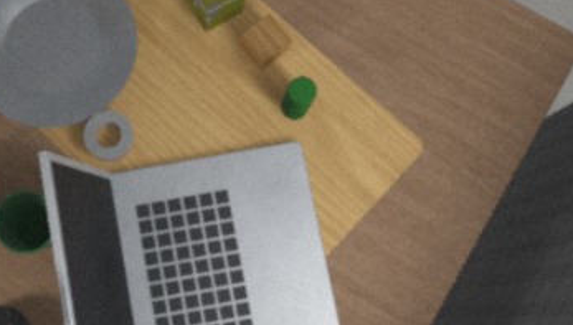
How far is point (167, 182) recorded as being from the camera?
1159mm

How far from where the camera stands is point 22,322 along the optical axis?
1.09 m

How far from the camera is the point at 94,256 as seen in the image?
102.7 cm

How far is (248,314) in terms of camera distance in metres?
1.14

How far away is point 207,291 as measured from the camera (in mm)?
1143

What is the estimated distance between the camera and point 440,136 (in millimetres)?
1214

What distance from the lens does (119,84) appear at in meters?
1.17

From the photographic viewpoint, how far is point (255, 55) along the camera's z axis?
1.18m

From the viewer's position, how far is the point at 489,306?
1280mm
